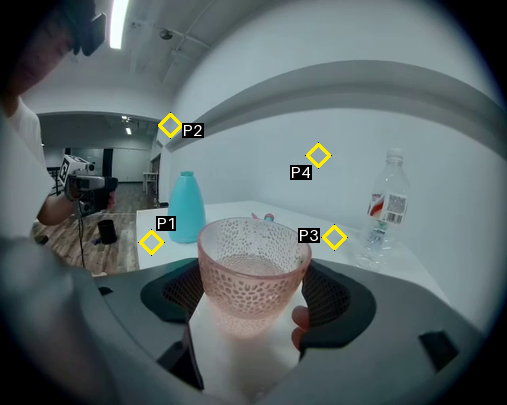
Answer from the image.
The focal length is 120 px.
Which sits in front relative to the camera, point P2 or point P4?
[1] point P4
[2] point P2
1

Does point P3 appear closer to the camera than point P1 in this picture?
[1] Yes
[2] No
2

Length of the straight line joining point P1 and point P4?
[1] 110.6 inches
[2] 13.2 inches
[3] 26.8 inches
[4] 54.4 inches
3

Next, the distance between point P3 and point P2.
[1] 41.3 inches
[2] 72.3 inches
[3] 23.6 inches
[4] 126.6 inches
4

